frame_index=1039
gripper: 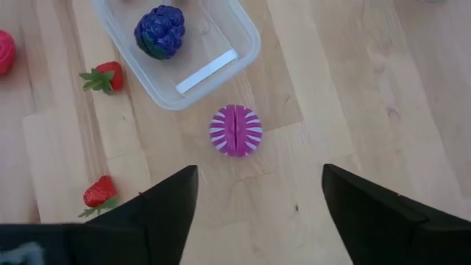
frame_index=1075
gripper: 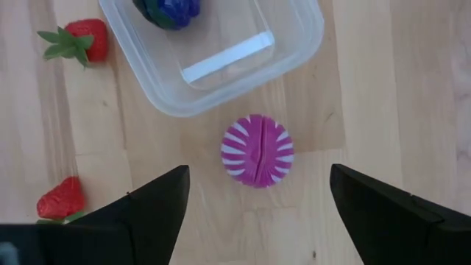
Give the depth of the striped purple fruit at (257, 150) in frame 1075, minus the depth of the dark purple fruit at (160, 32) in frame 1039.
-3.1 inches
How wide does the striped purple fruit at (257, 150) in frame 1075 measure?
about 2.1 inches
